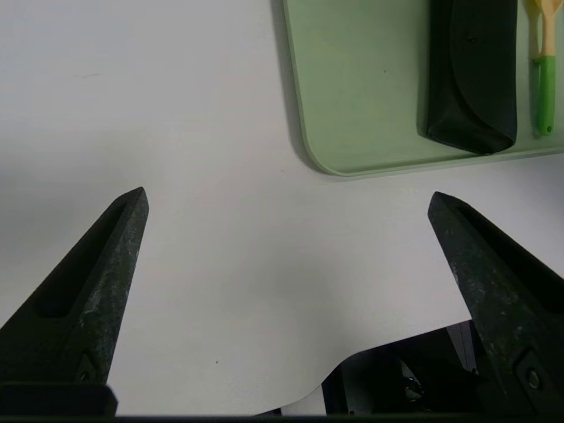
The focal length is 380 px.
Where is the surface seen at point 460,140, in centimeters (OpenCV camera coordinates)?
(15.3, -6.1, 33.6)

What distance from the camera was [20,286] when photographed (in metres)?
0.230

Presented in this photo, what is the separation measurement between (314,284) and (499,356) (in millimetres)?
210

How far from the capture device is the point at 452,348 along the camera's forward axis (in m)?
0.433

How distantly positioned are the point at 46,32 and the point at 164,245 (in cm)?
16.4

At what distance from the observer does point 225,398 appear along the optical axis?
0.272 meters

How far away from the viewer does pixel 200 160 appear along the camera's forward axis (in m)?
0.274

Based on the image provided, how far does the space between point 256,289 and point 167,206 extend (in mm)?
90

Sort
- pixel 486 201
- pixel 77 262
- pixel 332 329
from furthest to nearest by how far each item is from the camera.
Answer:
1. pixel 486 201
2. pixel 332 329
3. pixel 77 262

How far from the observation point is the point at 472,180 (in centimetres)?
35.8

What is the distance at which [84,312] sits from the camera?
7.5cm

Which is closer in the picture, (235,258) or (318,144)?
(235,258)

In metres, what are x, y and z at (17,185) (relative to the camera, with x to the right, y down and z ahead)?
(-0.170, -0.016, 0.232)

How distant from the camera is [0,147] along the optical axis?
0.753 ft

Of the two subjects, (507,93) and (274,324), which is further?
(507,93)

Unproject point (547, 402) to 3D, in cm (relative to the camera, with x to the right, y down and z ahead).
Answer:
(5.3, 3.8, 7.8)

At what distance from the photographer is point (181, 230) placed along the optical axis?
0.876ft

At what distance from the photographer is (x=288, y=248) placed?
294mm

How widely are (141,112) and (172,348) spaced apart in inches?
6.60

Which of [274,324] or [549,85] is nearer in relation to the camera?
[274,324]

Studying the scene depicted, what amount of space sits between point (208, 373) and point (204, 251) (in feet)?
0.289

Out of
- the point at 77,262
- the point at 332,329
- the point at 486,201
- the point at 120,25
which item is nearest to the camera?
the point at 77,262

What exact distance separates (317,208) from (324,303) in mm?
75
